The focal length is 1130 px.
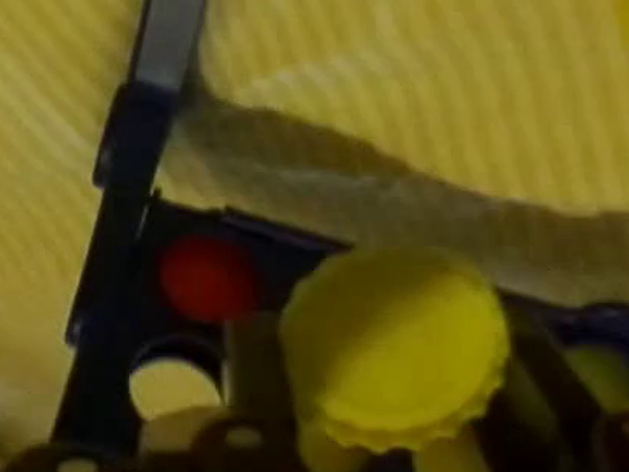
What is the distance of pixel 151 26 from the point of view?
0.271 metres

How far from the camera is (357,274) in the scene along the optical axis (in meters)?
0.149

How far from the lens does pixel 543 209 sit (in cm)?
31.9

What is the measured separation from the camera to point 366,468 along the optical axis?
0.865ft

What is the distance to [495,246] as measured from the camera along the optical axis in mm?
336

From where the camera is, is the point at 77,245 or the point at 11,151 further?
the point at 77,245

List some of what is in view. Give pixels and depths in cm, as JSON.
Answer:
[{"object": "yellow disc", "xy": [394, 340], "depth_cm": 14.9}]

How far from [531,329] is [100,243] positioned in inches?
5.32

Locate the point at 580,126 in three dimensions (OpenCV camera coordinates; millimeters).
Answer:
(65, -27, 290)

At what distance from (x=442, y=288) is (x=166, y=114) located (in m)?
0.150

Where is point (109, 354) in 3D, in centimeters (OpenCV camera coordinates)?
(-4.8, 2.8, 25.9)

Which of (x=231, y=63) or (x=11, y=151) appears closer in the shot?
(x=231, y=63)

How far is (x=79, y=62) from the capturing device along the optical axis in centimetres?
29.8

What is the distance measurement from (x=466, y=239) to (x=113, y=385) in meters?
0.124

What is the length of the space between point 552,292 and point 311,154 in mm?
89

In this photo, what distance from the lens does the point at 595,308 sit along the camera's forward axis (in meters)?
0.300

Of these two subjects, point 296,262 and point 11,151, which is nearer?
point 296,262

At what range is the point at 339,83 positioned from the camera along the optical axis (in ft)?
0.949
